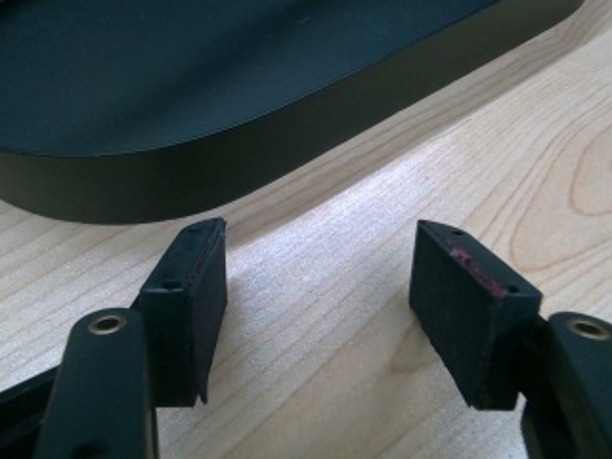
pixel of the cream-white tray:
not in the image
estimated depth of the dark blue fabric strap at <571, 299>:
dark blue fabric strap not visible
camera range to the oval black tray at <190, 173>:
10 centimetres
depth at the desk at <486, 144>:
14 centimetres
